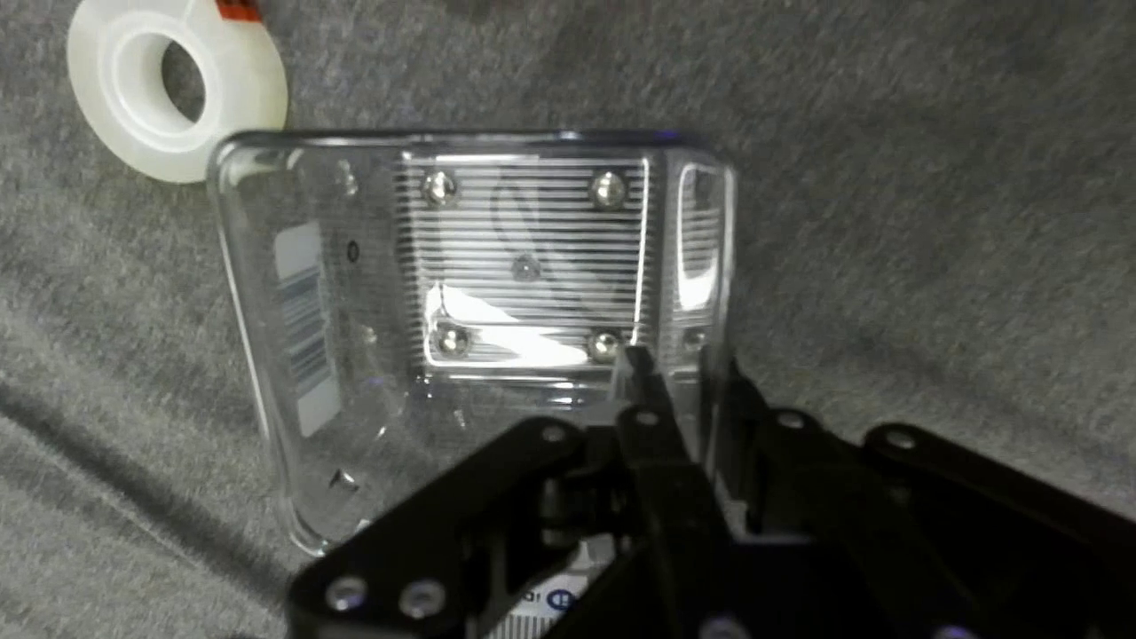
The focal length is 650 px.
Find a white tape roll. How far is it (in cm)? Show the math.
Location: (245, 88)
Edges: (74, 92), (288, 92)
Apparent span = 288 - 74 = 214 px
Actual span ≈ 6.0 cm
Depth = focal length * actual span / apparent span = 650 * 6.0 / 214 = 18.2 cm
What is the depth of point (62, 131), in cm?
20.1
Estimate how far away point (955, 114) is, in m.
0.181
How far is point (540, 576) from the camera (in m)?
0.118
